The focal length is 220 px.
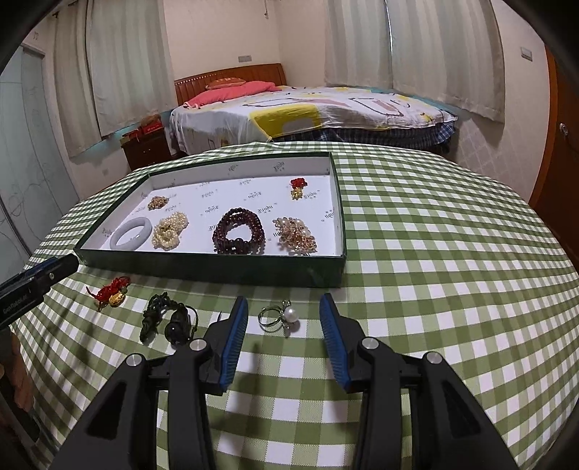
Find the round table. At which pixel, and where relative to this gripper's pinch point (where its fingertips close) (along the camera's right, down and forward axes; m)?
(434,253), offset (0.148, -0.031, 0.052)

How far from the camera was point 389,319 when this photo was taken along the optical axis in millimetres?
142

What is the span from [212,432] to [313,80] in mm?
2749

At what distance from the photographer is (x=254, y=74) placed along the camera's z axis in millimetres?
2102

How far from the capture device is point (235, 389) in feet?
0.385

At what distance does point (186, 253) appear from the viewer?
0.161 metres

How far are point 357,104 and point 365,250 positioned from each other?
85.4 centimetres

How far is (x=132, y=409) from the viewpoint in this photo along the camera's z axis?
41mm

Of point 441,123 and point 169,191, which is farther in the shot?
point 441,123

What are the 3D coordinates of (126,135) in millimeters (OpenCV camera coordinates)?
(-1501, -1081, 1537)

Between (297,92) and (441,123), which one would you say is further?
(297,92)

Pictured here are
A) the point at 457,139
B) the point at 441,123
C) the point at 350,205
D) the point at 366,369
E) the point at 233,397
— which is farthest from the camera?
the point at 457,139

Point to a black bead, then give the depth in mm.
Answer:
(176,330), 138 mm

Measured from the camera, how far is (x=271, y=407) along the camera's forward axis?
10.7 cm

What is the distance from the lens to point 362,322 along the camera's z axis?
0.144 meters

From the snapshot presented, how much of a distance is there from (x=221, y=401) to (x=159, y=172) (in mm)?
382

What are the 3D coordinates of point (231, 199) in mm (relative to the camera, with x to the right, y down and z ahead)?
(-68, -66, 290)

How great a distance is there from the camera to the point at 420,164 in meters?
0.338

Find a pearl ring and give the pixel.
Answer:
[279,316]

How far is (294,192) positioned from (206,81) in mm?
2566
